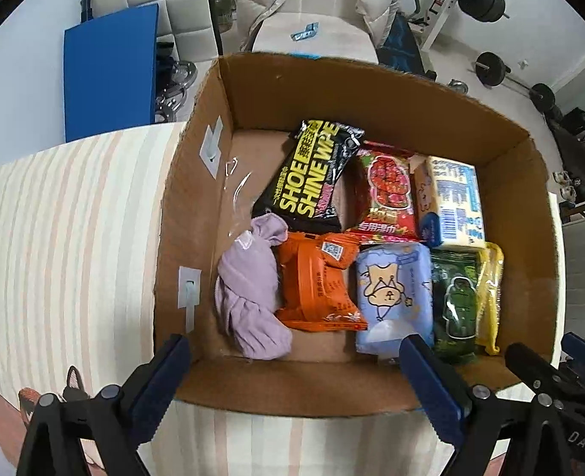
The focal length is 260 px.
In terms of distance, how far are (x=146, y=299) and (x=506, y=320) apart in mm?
394

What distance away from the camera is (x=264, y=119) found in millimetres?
254

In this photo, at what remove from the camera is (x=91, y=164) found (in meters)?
0.265

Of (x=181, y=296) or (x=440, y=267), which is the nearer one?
(x=181, y=296)

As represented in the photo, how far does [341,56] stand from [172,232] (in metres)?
0.829

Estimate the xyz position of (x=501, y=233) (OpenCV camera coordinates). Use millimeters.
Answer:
(247, -11, 238)

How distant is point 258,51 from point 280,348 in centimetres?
23.6

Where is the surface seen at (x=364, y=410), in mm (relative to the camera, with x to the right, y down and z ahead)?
(43, 100, 125)

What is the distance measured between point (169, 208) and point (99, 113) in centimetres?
65.1

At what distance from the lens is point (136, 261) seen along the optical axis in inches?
9.63

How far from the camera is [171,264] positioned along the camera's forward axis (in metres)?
0.155

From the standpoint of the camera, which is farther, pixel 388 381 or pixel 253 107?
pixel 253 107

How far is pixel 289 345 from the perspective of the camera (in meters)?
0.194

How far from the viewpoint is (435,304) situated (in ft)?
0.666

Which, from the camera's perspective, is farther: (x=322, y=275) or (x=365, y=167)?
(x=365, y=167)

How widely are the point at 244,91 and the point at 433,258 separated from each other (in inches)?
9.22

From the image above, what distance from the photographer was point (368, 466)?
0.680ft

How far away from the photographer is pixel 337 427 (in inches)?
8.58

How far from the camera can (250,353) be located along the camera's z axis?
17.8 cm

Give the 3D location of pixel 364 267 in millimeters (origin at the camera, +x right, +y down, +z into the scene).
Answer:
(65, 25, 227)

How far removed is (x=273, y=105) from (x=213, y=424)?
1.074 ft
